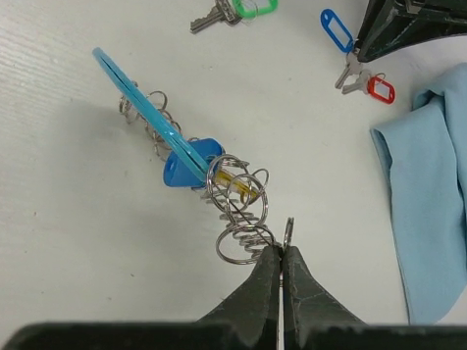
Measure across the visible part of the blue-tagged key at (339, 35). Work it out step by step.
Actual span ≈ 4.9 cm
Edge pixels: (322, 11), (351, 50)
Span in pixels = √((351 - 322)² + (50 - 11)²) = 49 px
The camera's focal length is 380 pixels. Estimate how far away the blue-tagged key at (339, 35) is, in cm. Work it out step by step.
Depth = focal length × actual span / span in pixels = 380 × 4.9 / 49 = 38.0 cm
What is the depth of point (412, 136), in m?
0.41
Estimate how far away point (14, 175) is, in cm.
21.9
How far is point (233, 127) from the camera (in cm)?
31.0
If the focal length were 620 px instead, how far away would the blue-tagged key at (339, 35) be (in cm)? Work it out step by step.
Depth = focal length × actual span / span in pixels = 620 × 4.9 / 49 = 62.0 cm
